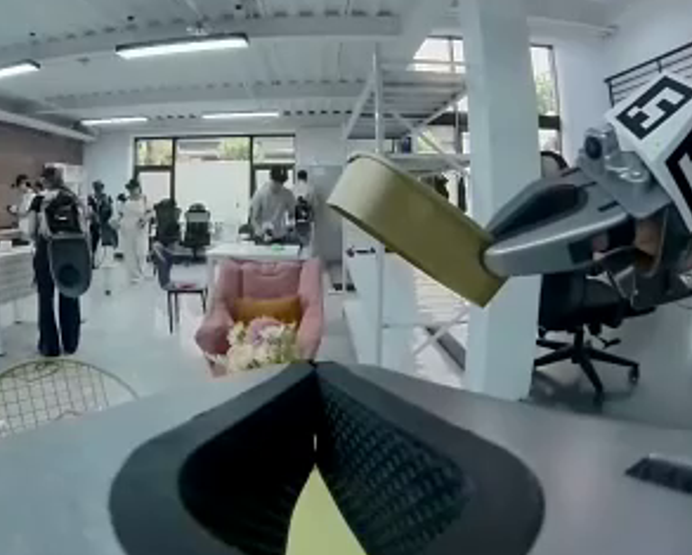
Q: Where along the depth axis is the container located at <407, 225>, counting from the camera? Measure in cm. Number only.
A: 25
Q: Quick check: how far is the surface at <572, 105> from the container located at <407, 225>? Measure in cm. Number only.
A: 913
Q: Estimate the real-world distance between the surface at <539, 256> and the surface at <286, 133>. Measure in cm. Number only.
A: 465
Q: Please compare the surface at <622, 57> and the surface at <272, 1> and say which is nearer to the camera.
A: surface at <272, 1>
Q: how much farther is the surface at <286, 133> compared to the surface at <539, 256>
Measure in cm. Number only.
A: 415
Q: ok so the surface at <34, 67> and the surface at <572, 105>, which one is further away from the camera in this shot
A: surface at <572, 105>
Q: How far away from the viewer does the surface at <282, 145> sit? Measure in cm. Number only.
A: 441
Q: Straight-line distance, the surface at <282, 145> to the surface at <272, 1>? Measure in cm. Number only.
A: 219
